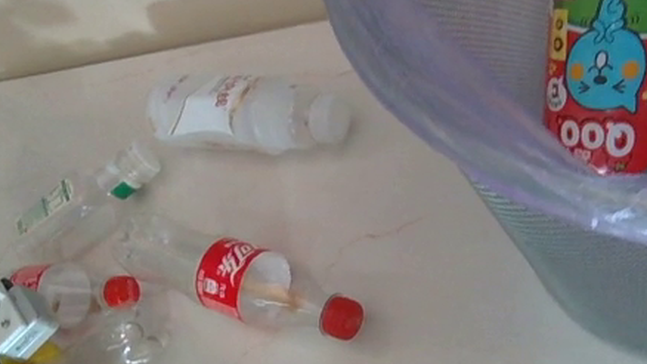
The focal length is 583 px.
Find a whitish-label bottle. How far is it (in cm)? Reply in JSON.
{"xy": [240, 113], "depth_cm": 49.3}
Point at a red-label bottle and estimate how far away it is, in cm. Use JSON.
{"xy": [248, 285], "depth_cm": 42.9}
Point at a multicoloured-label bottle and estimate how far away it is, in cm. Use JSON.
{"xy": [608, 46], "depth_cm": 28.5}
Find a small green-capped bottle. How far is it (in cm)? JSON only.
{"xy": [93, 187], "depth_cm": 56.6}
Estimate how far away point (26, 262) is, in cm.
64.6
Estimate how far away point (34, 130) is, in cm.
73.1
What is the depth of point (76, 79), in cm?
73.0
